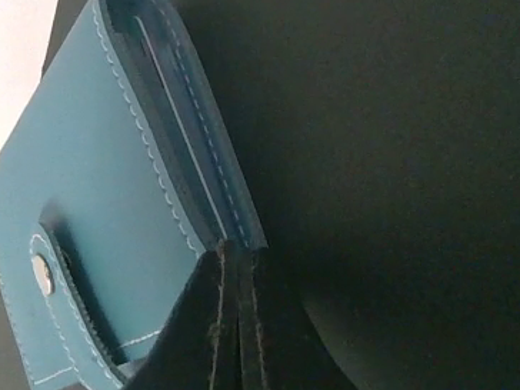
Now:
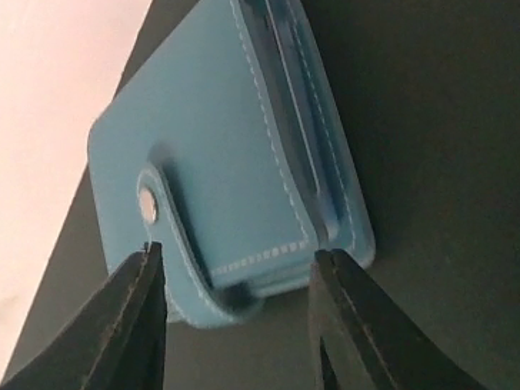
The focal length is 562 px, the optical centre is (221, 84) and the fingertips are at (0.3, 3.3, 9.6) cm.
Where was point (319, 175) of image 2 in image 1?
[221, 215]
